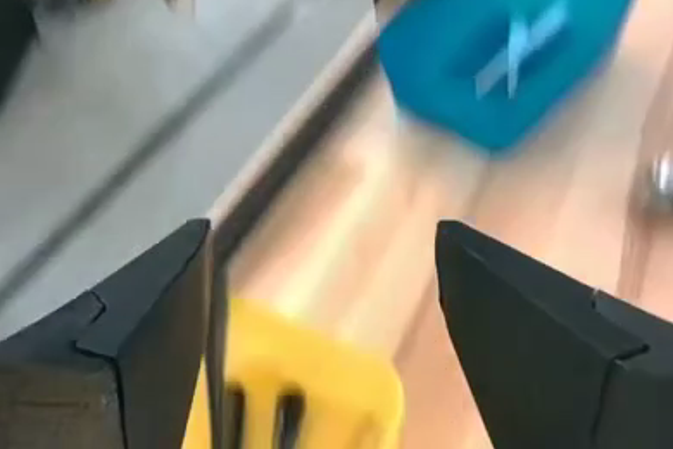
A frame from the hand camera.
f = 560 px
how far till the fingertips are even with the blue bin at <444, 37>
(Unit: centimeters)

39.6cm

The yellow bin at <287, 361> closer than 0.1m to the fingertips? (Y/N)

N

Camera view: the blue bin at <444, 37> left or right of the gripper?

right

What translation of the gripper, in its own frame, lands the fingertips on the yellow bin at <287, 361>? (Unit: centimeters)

left 0.3cm, then down 17.3cm, then forward 16.5cm

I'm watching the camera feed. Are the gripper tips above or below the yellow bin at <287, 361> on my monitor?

above

